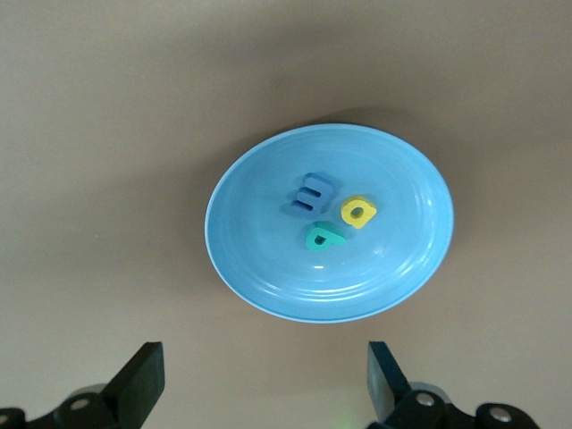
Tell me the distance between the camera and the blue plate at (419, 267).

Approx. 30.1 centimetres.

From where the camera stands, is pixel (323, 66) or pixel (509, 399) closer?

Pixel (323, 66).

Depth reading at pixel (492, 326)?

Approx. 37.1 centimetres.

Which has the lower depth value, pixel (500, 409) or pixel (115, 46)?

Pixel (500, 409).

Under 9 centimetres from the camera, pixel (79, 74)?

No.

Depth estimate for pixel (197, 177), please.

Approx. 27.4 centimetres.

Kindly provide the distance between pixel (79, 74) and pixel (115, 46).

Approx. 3.4 centimetres.

